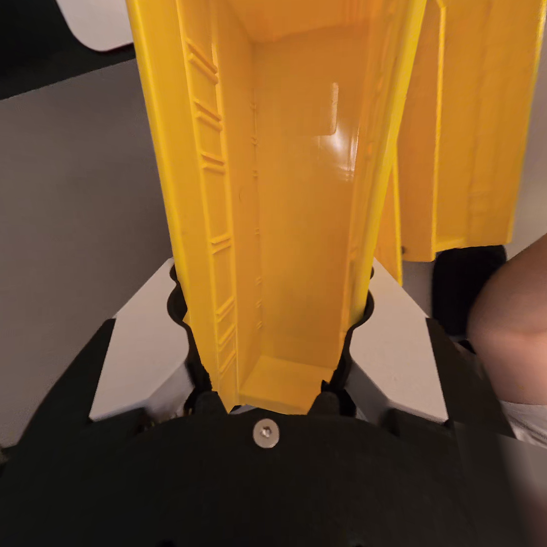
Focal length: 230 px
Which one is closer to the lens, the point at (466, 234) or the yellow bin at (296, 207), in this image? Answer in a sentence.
From the camera's viewpoint, the closer of the point at (466, 234) and the yellow bin at (296, 207) is the yellow bin at (296, 207).
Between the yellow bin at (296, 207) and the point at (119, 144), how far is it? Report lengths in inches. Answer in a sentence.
The straight-line distance between the point at (119, 144) and the yellow bin at (296, 207) is 10.7 inches.
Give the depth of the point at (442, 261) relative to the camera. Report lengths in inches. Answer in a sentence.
From where the picture was taken, the point at (442, 261) is about 15.6 inches away.
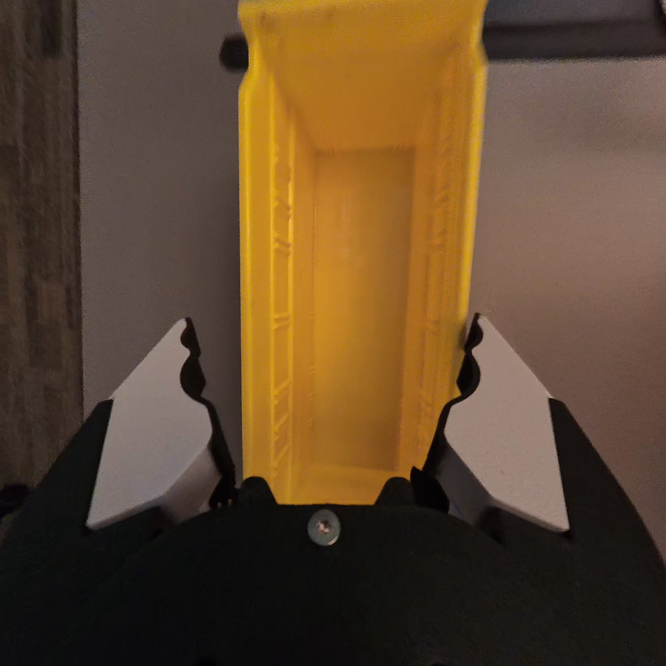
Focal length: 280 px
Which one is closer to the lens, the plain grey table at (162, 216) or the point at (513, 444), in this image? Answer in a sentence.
From the camera's viewpoint, the closer of the plain grey table at (162, 216) and the point at (513, 444) is the point at (513, 444).
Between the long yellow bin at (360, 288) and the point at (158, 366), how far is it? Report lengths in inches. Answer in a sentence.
The straight-line distance between the point at (158, 366) and the long yellow bin at (360, 288) is 6.1 inches.
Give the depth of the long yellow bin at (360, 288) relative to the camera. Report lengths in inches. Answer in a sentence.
From where the picture was taken, the long yellow bin at (360, 288) is about 8.6 inches away.
